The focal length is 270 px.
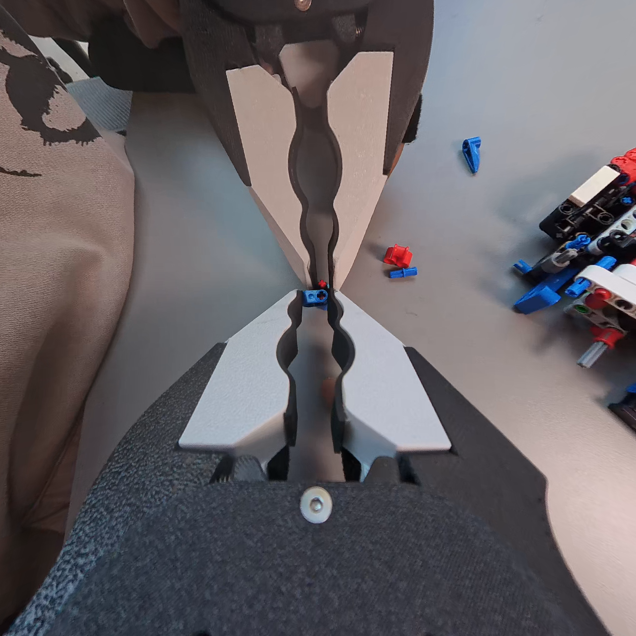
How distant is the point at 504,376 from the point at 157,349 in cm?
20.6

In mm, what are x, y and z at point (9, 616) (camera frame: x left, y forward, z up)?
(186, 161, -180)

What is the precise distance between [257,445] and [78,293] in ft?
0.572

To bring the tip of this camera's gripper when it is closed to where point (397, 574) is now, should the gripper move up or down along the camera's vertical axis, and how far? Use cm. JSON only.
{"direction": "down", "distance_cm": 5.4}

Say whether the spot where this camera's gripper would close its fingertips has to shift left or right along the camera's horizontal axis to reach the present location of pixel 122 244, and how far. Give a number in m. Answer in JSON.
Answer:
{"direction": "left", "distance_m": 0.137}

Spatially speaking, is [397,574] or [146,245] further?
[146,245]

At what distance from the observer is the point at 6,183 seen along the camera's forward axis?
0.490 ft

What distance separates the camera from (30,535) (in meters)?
0.168

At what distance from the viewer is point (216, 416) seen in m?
0.070

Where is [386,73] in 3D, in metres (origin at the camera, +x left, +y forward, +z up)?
(-0.026, 0.101, 0.093)

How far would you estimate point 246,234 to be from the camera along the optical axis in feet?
0.605

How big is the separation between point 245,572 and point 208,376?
0.051 m

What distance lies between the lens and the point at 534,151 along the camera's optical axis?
6.68 inches

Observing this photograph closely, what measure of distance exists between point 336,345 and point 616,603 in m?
0.168

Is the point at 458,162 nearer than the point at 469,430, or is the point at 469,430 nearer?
the point at 469,430

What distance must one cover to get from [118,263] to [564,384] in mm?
278

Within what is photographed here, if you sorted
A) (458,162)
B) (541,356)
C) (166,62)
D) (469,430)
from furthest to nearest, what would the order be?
(166,62) → (458,162) → (541,356) → (469,430)

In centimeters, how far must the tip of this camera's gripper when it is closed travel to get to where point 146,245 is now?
13.6

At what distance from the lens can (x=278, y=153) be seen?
11.5 centimetres

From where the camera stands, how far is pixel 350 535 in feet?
0.150

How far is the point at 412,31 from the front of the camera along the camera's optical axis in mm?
96

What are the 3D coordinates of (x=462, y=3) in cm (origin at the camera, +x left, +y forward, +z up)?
(-11.1, 20.4, 24.1)

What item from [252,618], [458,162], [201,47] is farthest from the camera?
[458,162]

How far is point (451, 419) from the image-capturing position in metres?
0.069

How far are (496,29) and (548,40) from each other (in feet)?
0.118

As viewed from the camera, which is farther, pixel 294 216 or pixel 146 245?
pixel 146 245

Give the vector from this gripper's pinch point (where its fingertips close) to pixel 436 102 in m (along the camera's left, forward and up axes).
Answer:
(-0.083, 0.035, 0.137)
